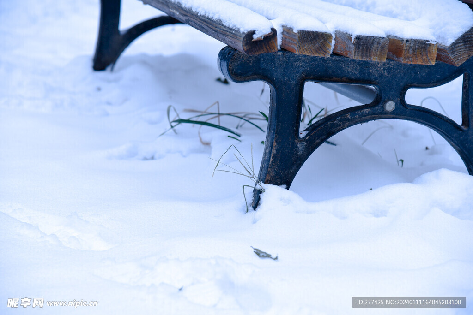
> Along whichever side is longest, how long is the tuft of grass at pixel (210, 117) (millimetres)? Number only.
220
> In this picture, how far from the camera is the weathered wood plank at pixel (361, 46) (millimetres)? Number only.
913
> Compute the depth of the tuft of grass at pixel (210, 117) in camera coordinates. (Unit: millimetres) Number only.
1424
